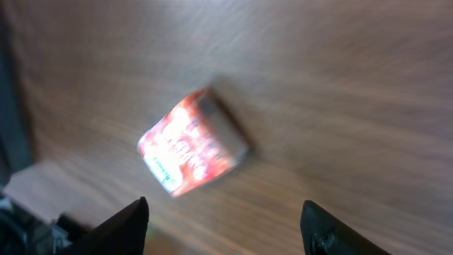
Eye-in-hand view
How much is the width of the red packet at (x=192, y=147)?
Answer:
~5.5cm
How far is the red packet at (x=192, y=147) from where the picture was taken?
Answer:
~15.6cm
